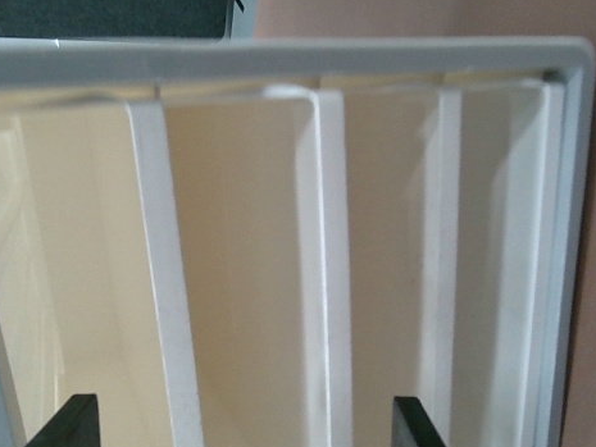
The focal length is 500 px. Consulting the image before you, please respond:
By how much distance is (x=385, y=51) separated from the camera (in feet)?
0.639

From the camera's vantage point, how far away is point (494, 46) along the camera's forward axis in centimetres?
21.9

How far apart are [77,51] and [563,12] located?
25.1cm

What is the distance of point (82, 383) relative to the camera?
489mm

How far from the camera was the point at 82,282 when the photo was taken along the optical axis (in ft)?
1.723

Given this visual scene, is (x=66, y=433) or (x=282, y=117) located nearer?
(x=66, y=433)

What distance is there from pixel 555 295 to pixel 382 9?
0.261 meters

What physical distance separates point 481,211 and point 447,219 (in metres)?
0.072

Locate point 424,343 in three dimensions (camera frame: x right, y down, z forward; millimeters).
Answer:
(66, 63, 262)

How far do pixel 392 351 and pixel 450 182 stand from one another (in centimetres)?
9.8

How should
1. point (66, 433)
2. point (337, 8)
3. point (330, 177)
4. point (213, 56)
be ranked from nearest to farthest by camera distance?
point (66, 433), point (213, 56), point (330, 177), point (337, 8)

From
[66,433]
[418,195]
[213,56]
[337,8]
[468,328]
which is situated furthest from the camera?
[337,8]

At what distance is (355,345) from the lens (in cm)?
25.8

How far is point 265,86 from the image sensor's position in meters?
0.185

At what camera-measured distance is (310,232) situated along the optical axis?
8.23 inches

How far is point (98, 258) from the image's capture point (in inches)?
20.64

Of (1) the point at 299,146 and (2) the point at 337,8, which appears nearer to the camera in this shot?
(1) the point at 299,146

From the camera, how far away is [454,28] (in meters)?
0.343

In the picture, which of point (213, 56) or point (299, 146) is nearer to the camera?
point (213, 56)

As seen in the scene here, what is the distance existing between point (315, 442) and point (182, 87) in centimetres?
17.3

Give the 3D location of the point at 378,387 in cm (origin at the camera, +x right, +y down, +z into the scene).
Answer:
(4.4, 9.0, 27.2)

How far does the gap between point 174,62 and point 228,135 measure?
0.256ft

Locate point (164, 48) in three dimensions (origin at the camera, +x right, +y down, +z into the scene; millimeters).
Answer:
(-43, -57, 160)
